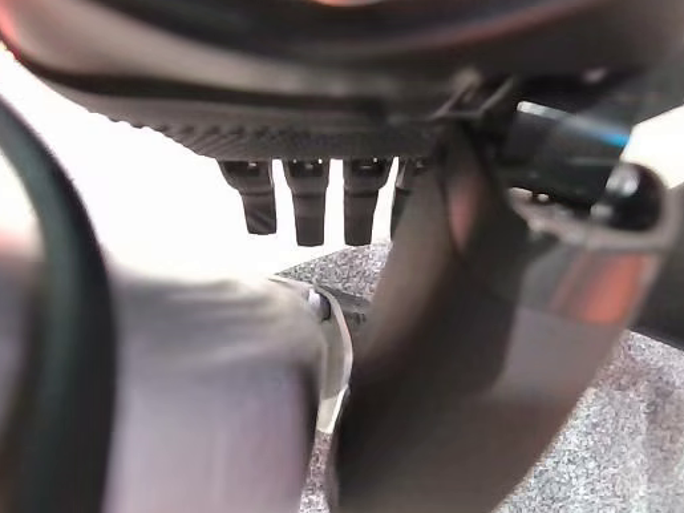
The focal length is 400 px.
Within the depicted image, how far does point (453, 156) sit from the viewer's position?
0.063 metres

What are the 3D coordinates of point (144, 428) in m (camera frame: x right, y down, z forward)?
(-0.041, 0.035, 0.083)

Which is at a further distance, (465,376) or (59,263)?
(59,263)

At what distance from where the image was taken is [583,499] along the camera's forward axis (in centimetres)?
48.4

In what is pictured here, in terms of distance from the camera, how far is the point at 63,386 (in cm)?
7.5

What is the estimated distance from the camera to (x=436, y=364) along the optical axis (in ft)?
0.227

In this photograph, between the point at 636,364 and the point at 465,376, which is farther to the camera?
the point at 636,364

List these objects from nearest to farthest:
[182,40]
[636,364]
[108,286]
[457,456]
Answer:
[182,40] → [457,456] → [108,286] → [636,364]

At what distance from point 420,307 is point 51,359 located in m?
0.069

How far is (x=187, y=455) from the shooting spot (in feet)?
0.290

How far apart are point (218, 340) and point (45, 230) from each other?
50 mm

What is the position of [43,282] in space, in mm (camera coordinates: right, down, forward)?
(-62, 5, 84)

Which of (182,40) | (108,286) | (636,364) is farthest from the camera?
(636,364)

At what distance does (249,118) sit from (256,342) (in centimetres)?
5.0

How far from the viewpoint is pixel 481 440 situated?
7.1 cm

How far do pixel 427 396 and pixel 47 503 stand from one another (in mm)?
65

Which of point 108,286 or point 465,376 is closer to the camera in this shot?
point 465,376

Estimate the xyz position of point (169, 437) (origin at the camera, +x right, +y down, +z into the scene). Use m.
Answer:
(-0.037, 0.039, 0.086)

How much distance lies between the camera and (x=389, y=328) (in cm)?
7.8

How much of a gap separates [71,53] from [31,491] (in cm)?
6.7

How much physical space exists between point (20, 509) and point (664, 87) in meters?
0.112

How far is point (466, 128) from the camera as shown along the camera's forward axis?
2.39 inches

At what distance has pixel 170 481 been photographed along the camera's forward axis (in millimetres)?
83
